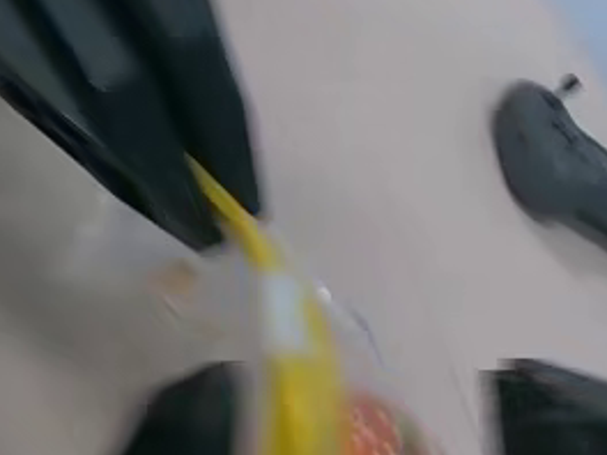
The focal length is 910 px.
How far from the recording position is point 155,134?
134mm

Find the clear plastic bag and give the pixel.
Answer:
(364, 433)

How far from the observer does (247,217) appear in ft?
0.457

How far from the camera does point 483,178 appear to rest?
477 millimetres

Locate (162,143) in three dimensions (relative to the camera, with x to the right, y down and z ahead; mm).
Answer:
(-21, -12, 135)

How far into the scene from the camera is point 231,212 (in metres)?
0.139

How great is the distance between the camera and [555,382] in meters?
0.086

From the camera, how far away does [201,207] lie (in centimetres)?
13.8

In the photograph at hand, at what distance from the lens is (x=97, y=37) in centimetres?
13.5

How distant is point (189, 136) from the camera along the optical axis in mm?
139
